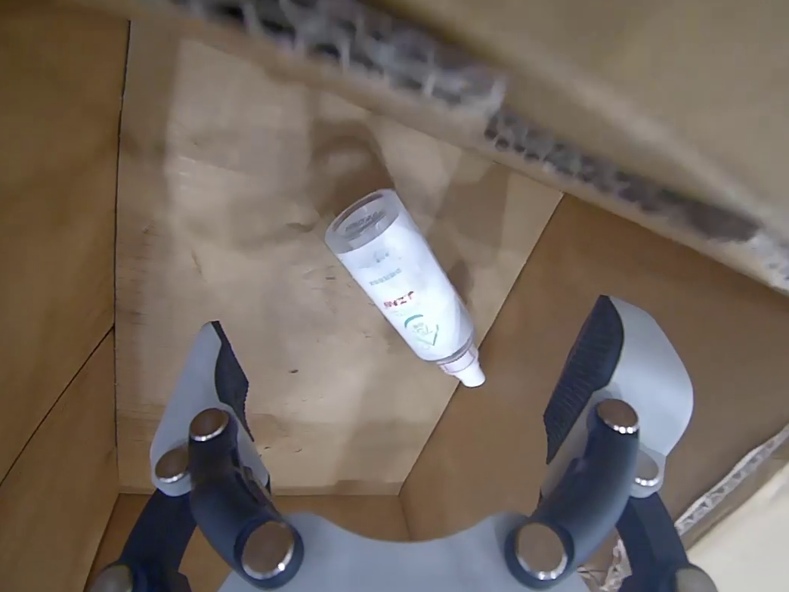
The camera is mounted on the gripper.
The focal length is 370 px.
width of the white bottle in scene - 3.8 cm
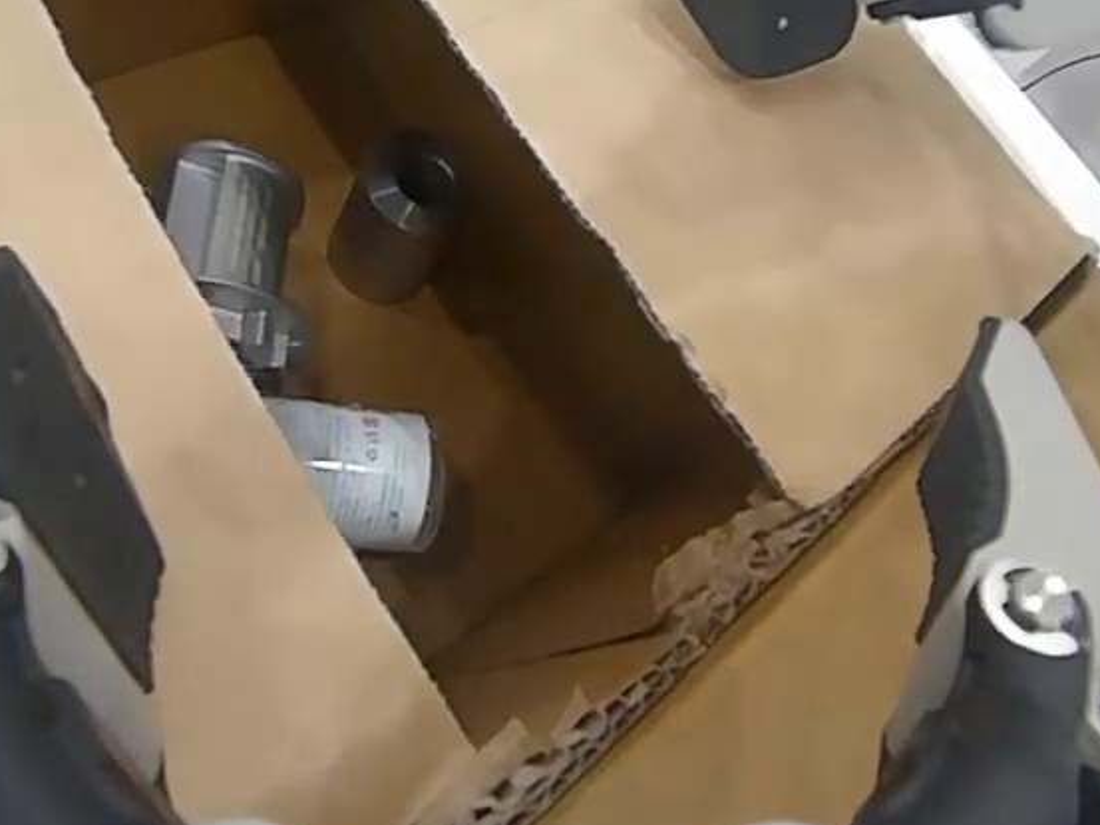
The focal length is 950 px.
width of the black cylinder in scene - 3.3 cm
